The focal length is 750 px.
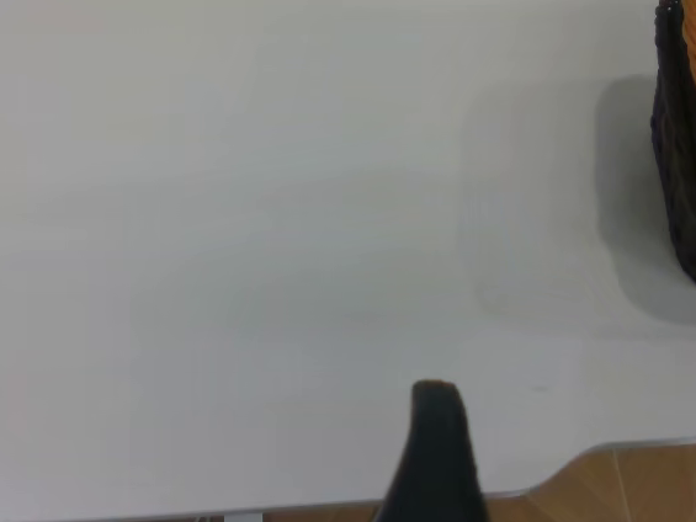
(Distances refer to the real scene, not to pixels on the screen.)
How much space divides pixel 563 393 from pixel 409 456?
0.408m

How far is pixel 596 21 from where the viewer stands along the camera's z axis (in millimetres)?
615

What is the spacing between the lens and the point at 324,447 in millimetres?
470

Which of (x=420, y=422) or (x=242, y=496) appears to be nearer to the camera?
(x=420, y=422)

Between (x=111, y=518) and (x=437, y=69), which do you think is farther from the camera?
(x=437, y=69)

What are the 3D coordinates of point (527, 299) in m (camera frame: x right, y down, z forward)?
(0.122, 0.026, 0.511)

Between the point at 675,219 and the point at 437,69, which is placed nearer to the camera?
the point at 675,219

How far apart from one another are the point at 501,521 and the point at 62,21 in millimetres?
1038

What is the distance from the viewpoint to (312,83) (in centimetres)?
59.4

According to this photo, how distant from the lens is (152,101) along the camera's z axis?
0.589 meters

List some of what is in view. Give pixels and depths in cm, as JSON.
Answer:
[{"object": "baskets", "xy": [694, 140], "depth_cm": 42.8}, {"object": "wooden floor", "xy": [638, 496], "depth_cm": 129.5}]

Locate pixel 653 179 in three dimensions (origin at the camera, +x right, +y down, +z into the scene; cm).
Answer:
(22.1, -5.9, 54.9)

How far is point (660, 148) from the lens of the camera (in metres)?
0.523

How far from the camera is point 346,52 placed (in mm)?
607

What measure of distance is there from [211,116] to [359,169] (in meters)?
0.124

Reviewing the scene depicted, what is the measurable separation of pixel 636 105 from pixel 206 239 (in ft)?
1.112

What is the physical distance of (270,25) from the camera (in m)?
0.621

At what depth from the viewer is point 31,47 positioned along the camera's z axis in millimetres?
615
